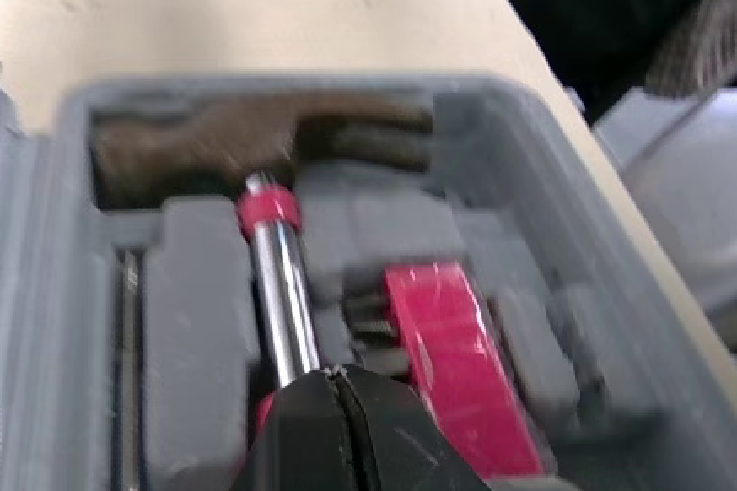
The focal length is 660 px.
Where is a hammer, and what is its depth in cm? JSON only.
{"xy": [235, 137], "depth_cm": 14.7}
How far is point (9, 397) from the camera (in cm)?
10.6
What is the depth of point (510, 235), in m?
0.148
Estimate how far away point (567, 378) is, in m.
0.120
